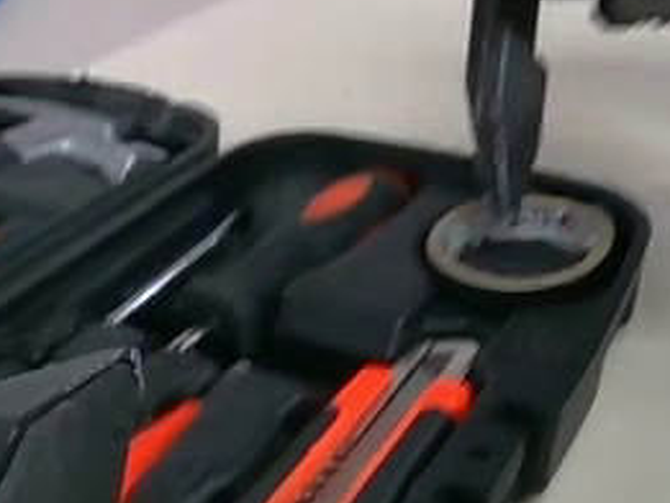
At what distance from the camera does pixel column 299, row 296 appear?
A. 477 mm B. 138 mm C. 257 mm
C
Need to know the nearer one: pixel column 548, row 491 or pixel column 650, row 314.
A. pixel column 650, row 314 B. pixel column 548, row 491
B
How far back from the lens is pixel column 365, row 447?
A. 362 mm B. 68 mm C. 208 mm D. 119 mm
C
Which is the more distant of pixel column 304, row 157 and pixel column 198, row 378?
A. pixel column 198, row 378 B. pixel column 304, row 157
B
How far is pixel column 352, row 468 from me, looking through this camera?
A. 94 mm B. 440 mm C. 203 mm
C
